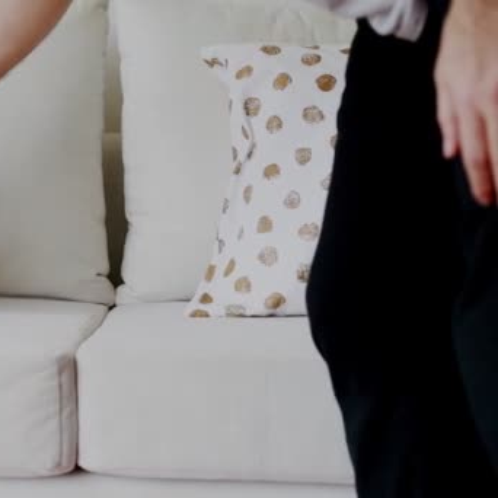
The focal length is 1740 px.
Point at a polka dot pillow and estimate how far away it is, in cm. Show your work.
Pixel: (271, 176)
Edge pixels: (251, 313), (291, 45)
Span in the image = sqrt((291 - 251)^2 + (313 - 45)^2) = 271 px
Real span: about 45.7 cm
Distance from the camera = focal length * real span / span in the image = 1740 * 45.7 / 271 = 293.4 cm
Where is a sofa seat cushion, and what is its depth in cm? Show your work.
Pixel: (208, 399)
Edge pixels: (80, 379), (340, 420)
Span in the image = sqrt((340 - 80)^2 + (420 - 379)^2) = 263 px
Real span: about 37.8 cm
Distance from the camera = focal length * real span / span in the image = 1740 * 37.8 / 263 = 250.1 cm
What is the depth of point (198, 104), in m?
3.16
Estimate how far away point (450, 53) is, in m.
1.71
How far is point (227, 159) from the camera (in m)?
3.13
